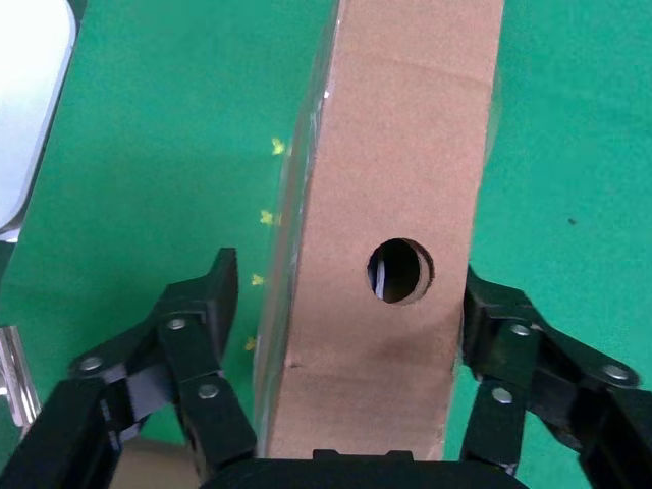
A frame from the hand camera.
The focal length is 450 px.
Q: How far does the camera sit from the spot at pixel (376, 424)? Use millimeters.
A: 125mm.
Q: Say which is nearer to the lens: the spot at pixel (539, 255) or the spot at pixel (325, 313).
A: The spot at pixel (325, 313).
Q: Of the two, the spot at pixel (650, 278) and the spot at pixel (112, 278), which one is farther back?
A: The spot at pixel (650, 278).
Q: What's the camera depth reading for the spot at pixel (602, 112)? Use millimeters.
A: 405mm.
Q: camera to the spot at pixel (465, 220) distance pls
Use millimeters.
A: 133mm.
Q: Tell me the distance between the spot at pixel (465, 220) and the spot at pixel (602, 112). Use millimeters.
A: 360mm.
